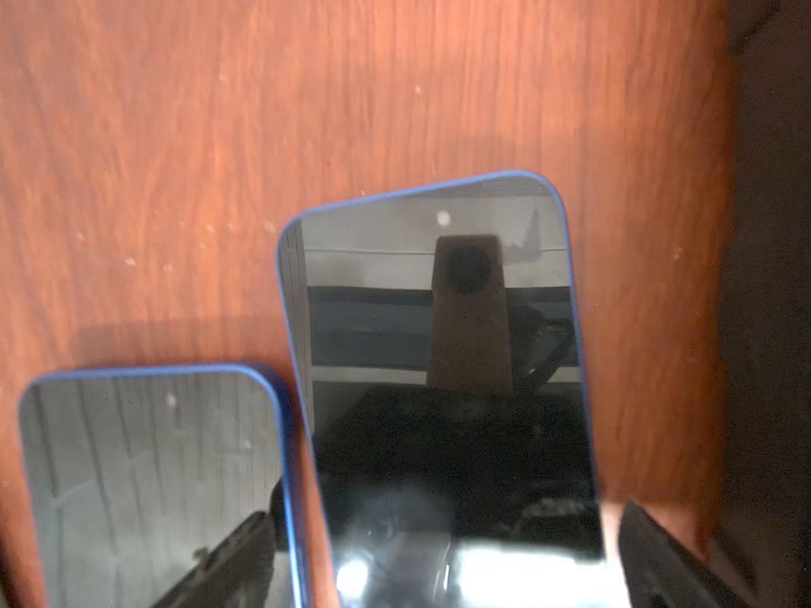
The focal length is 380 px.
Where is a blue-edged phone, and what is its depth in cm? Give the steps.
Position in the image: (156, 458)
Edge pixels: (32, 508), (288, 496)
Size in pixels = sqrt((288 - 32)**2 + (508 - 496)**2) = 256 px
Real size ~ 7.9 cm
Distance = focal length * real size / size in pixels = 380 * 7.9 / 256 = 11.7 cm
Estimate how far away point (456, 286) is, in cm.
10.2
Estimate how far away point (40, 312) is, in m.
0.113
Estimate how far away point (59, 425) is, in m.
0.110
